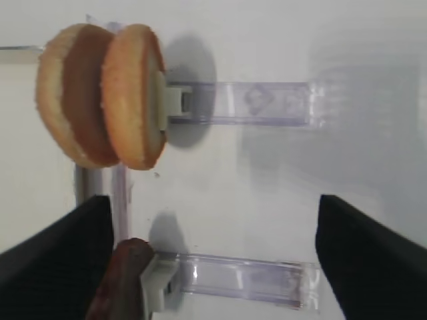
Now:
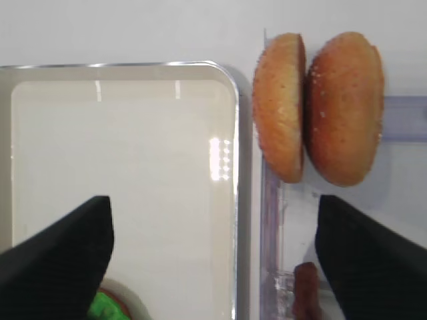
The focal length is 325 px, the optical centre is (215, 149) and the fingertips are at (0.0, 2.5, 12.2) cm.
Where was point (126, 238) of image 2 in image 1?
out of view
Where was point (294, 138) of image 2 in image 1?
[64, 129]
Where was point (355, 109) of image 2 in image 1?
[117, 102]
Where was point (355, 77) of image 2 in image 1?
[117, 71]
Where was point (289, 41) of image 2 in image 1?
[69, 33]
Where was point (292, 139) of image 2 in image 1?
[62, 129]
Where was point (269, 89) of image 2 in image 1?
[39, 81]
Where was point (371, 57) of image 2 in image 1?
[136, 51]
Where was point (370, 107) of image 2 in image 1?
[131, 99]
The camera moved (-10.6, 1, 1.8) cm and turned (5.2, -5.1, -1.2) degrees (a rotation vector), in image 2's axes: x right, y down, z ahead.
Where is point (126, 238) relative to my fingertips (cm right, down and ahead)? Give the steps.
Match in image 1: out of view, so can't triangulate
Estimated depth ≈ 30.7 cm
Right of the camera = (x - centre x) · depth / focal length = (126 - 215) · 30.7 / 325 = -8.4 cm
Down from the camera = (y - centre y) · depth / focal length = (238 - 149) · 30.7 / 325 = 8.4 cm
Offset = (right, down, depth) - fingertips = (-8.4, 8.4, 30.7) - (0.0, 2.5, 12.2) = (-8.4, 5.9, 18.5) cm
If I closed now, would that point be between the fingertips? no
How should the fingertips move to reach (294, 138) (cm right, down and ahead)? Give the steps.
Match in image 1: (64, 129)
Lens distortion: small
With the camera's turn undone = (64, 129) rotated by (-5.2, 5.1, 1.2) degrees = (98, 156)
Disparity in x = 98 - 294 = -196 px
Pixels from centre = 98 - 215 = -117 px
Depth = (focal length · move right - pixels from centre · move ahead) / disparity = (325 · (-10.6) - (-117) · 1.8) / (-196) = (-3445 - (-210.6)) / (-196) = -3234.4 / (-196) = 16.5 cm
Right of the camera = (x - centre x) · depth / focal length = (294 - 215) · 16.5 / 325 = 4.0 cm
Down from the camera = (y - centre y) · depth / focal length = (138 - 149) · 16.5 / 325 = -0.6 cm
Offset = (right, down, depth) - fingertips = (4.0, -0.6, 16.5) - (0.0, 2.5, 12.2) = (4.0, -3.1, 4.3) cm
If I closed now, would that point be between the fingertips? no
